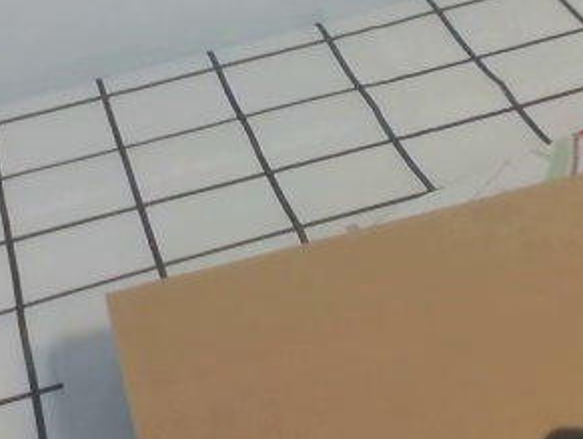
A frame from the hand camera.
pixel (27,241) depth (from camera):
16.7in
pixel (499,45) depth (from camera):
19.5in
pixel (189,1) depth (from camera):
19.8in
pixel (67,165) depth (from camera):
18.2in
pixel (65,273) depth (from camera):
16.0in
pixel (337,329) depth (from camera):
13.1in
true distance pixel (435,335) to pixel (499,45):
8.0in
